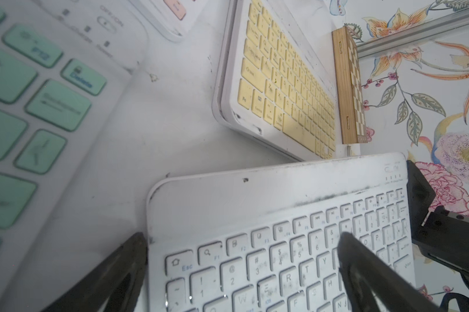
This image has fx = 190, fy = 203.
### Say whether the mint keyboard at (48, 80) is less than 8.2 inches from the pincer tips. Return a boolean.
true

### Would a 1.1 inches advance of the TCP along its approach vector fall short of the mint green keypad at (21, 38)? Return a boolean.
false

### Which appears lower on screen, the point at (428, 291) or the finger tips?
the point at (428, 291)

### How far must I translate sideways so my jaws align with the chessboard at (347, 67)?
9 inches right

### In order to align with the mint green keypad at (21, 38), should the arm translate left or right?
left

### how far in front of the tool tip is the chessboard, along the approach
15 inches

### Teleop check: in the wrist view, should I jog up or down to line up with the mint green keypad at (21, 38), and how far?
3 inches up

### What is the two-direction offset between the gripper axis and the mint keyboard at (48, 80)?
3 inches left; 3 inches up

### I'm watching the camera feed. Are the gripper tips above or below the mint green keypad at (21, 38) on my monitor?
below

